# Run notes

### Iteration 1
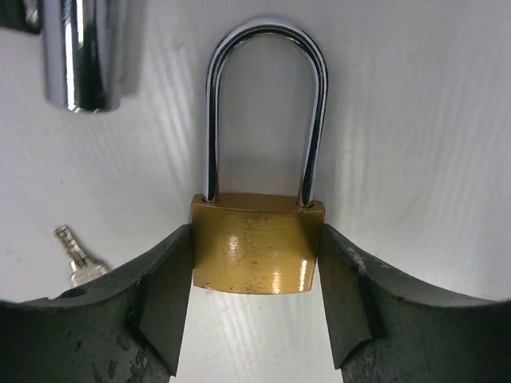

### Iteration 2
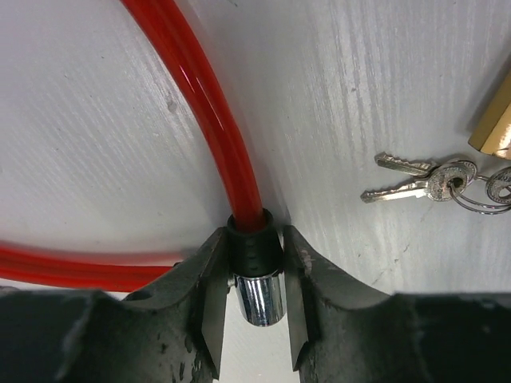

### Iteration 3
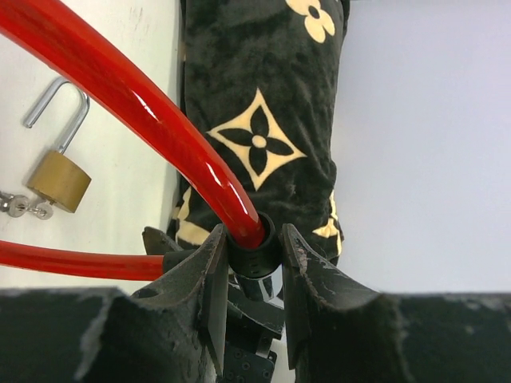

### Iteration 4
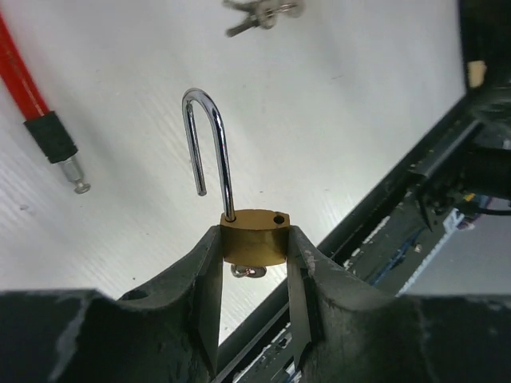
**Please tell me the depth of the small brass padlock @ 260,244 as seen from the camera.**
133 mm

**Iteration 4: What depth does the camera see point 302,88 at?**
266 mm

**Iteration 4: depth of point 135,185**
211 mm

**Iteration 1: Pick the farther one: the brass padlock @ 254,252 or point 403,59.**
the brass padlock @ 254,252

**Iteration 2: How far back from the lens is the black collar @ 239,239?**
125 mm

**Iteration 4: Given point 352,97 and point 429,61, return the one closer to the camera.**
point 352,97

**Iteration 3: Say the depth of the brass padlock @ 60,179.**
318 mm

